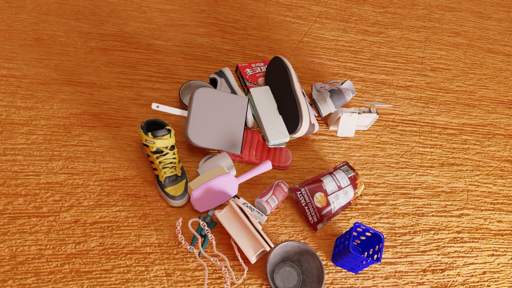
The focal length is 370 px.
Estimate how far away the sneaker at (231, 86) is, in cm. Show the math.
Edge pixels: (217, 71), (250, 128)
Real size parallel to the image plane: about 20.4 cm
Apparent size = sqrt((250 - 217)^2 + (128 - 71)^2) = 66 px
Depth = focal length * real size / apparent size = 370 * 20.4 / 66 = 114.4 cm
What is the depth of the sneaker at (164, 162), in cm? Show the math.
Edge pixels: (151, 118), (177, 206)
Real size parallel to the image plane: about 23.6 cm
Apparent size = sqrt((177 - 151)^2 + (206 - 118)^2) = 92 px
Depth = focal length * real size / apparent size = 370 * 23.6 / 92 = 94.9 cm
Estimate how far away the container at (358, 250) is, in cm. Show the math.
Edge pixels: (336, 239), (381, 259)
Real size parallel to the image plane: about 12.7 cm
Apparent size = sqrt((381 - 336)^2 + (259 - 239)^2) = 49 px
Depth = focal length * real size / apparent size = 370 * 12.7 / 49 = 95.9 cm
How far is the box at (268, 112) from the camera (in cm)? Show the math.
Edge pixels: (255, 87), (280, 146)
Real size parallel to the image plane: about 19.0 cm
Apparent size = sqrt((280 - 255)^2 + (146 - 87)^2) = 64 px
Depth = focal length * real size / apparent size = 370 * 19.0 / 64 = 109.8 cm
